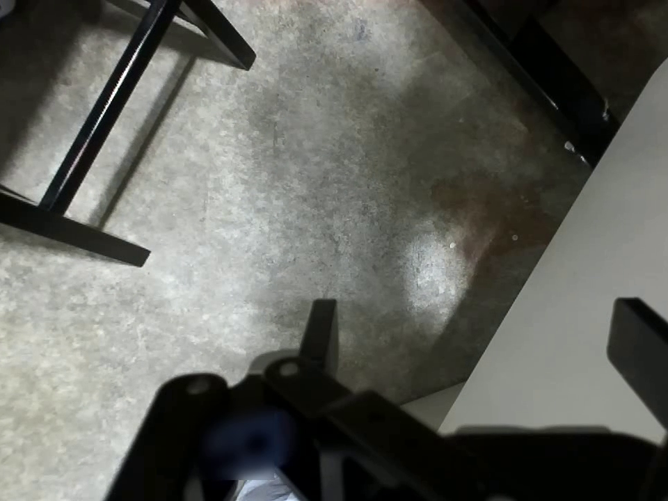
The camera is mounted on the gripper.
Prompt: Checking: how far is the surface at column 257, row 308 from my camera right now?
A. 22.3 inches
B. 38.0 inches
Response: B. 38.0 inches

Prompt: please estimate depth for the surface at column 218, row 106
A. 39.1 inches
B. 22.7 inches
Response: A. 39.1 inches

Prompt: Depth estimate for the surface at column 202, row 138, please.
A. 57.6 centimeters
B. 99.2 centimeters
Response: B. 99.2 centimeters

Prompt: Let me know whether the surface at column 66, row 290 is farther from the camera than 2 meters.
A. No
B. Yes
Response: A. No

